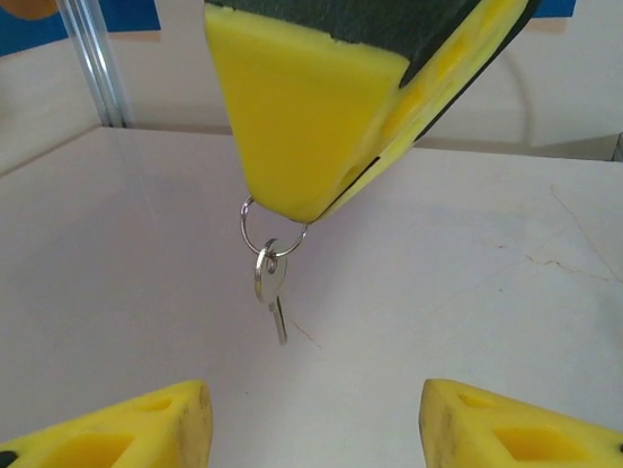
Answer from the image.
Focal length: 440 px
The surface at (438, 297) is how far from the camera in meters? Return JSON.
Answer:
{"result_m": 0.312}
Which has the larger distance to the camera, the surface at (163, 123) or the surface at (444, 365)? Return JSON.
Answer:
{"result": "surface at (163, 123)"}
Does the camera see the surface at (429, 444) from a shorter distance than the surface at (242, 378)? Return JSON.
Answer:
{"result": true}
How distant is the surface at (60, 290) from the surface at (163, 123) in meters? Return JSON.
Answer:
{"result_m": 0.424}
How far from the camera would you say the surface at (60, 290) is in meters? Return JSON.
Answer:
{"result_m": 0.355}
Need depth of the surface at (399, 399) from the camera. Answer in meters. Return JSON.
Answer:
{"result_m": 0.247}
